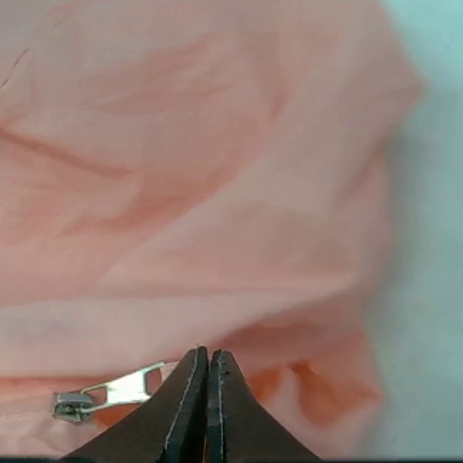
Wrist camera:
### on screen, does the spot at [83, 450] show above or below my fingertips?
below

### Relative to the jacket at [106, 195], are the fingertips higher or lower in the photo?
lower

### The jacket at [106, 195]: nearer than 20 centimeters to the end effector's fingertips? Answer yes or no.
yes

